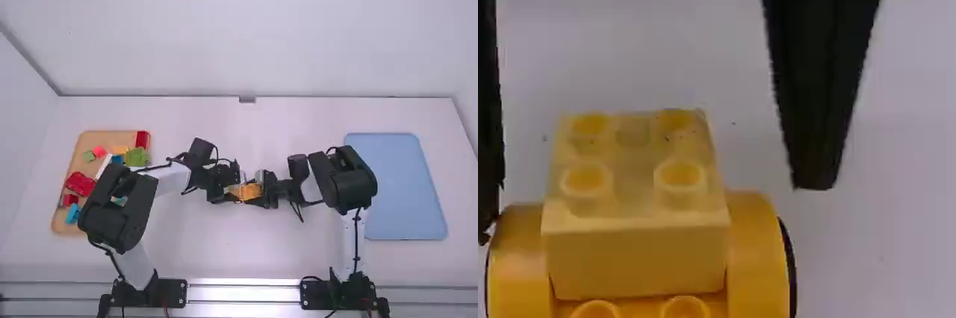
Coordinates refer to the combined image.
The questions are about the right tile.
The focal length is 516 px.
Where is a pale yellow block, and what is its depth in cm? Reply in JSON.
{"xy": [638, 257], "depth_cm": 9.0}
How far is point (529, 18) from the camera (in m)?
0.242
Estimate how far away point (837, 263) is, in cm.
13.0
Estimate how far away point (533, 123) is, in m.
0.181
